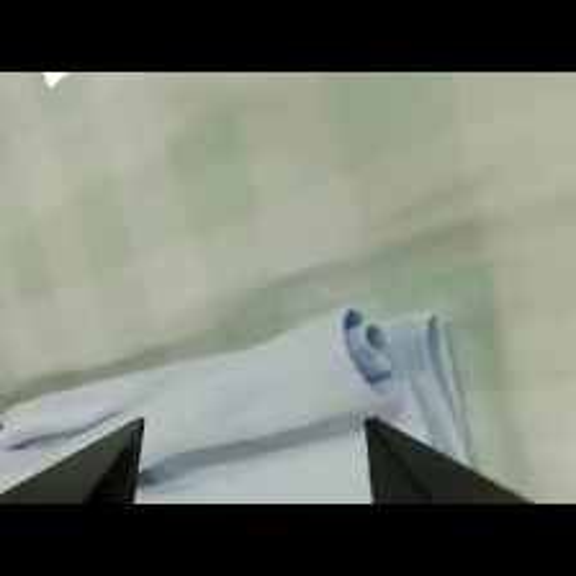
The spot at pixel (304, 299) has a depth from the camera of 8.9 inches.
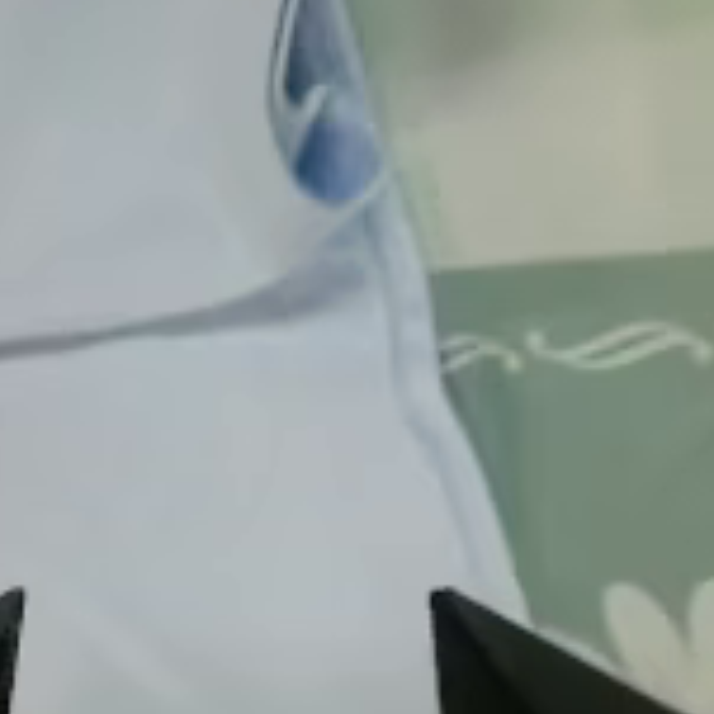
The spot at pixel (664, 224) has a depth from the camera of 8.6 inches.
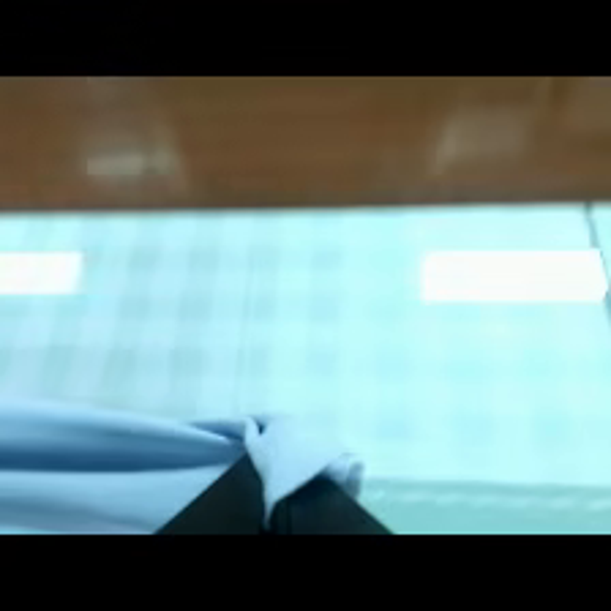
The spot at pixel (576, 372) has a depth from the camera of 26.4 inches.
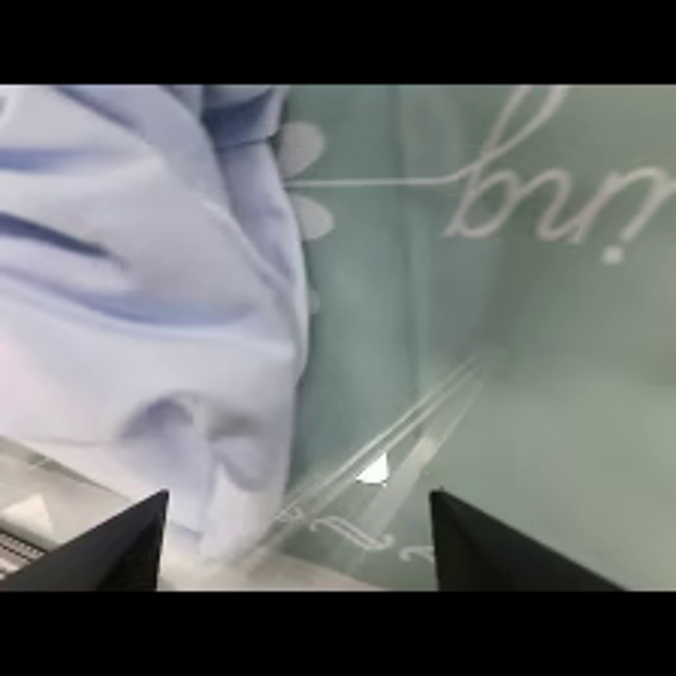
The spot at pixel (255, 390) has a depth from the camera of 8.8 inches.
